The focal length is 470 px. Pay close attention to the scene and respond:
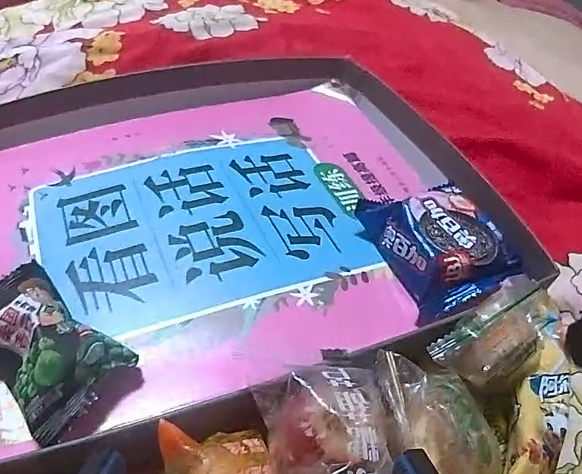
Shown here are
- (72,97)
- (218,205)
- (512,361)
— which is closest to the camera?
(512,361)

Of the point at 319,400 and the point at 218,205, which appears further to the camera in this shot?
the point at 218,205

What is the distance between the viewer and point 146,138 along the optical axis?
0.28 metres

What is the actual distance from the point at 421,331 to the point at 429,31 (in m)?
0.44

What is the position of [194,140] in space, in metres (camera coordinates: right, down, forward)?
(-0.058, -0.061, 0.282)

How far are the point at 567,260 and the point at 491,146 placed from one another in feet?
0.36

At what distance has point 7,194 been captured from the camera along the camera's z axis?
0.23 metres

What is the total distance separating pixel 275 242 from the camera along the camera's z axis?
0.23 meters

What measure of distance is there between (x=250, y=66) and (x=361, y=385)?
0.25 metres

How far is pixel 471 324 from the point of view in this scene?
0.557 feet

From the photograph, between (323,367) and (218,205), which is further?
(218,205)

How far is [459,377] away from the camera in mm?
161

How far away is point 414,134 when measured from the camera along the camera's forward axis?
0.30m

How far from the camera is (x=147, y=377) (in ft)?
0.56

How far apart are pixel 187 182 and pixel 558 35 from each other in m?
1.06

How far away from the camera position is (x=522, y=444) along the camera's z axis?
149 millimetres

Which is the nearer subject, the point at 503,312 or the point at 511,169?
the point at 503,312

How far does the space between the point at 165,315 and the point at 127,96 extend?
17.1cm

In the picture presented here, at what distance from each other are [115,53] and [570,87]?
58.1 centimetres

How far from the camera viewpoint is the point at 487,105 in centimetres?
37.8

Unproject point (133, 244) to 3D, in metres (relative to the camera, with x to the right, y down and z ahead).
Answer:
(-0.075, 0.002, 0.216)

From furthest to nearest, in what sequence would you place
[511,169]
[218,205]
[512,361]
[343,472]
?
[511,169] > [218,205] > [512,361] > [343,472]

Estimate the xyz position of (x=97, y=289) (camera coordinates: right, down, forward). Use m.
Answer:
(-0.086, 0.021, 0.195)
